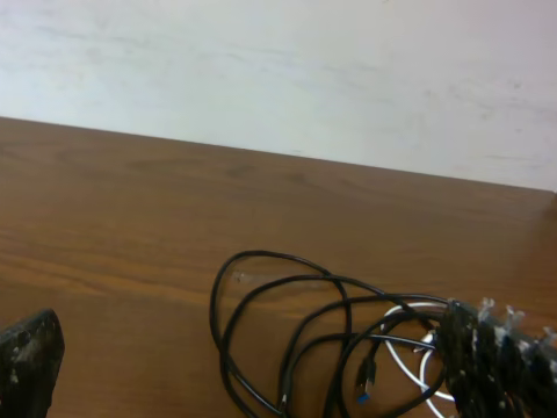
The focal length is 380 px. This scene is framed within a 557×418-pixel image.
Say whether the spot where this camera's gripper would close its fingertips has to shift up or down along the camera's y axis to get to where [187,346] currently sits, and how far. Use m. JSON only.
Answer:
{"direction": "down", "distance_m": 0.071}

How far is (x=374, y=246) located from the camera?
0.45 m

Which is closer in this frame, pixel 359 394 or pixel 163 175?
pixel 359 394

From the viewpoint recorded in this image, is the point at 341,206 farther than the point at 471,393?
Yes

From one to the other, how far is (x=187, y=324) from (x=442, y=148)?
0.52 metres

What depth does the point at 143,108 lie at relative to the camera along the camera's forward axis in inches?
22.23

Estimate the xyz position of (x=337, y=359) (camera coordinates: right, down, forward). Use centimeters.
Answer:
(4.5, 11.8, 30.1)

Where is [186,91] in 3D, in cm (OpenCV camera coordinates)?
(-14.0, -17.8, 55.6)

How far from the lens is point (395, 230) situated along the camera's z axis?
48.6 cm

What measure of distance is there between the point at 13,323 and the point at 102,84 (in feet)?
1.29

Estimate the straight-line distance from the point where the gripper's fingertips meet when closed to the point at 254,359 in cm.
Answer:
20.7

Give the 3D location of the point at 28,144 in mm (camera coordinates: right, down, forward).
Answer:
(-353, -91, 497)

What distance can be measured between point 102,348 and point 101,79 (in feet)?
1.40

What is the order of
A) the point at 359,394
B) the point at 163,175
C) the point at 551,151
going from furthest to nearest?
1. the point at 551,151
2. the point at 163,175
3. the point at 359,394

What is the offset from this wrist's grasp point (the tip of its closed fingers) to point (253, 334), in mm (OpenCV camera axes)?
(-11, 68, 211)

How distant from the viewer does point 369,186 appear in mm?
581

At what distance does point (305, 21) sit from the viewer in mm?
523

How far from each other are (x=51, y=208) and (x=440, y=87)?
1.829ft

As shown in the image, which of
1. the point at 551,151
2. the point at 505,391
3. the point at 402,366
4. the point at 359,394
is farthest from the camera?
the point at 551,151

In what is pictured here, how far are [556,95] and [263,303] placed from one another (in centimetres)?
56.8

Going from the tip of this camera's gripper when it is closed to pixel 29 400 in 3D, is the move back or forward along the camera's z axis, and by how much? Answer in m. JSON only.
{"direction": "back", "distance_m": 0.017}

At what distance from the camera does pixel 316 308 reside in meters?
0.35

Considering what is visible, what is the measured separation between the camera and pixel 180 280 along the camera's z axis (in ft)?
1.11

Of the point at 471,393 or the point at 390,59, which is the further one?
the point at 390,59

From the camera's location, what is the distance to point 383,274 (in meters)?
0.41

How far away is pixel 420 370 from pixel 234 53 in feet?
1.49

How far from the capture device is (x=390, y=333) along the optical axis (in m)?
0.33
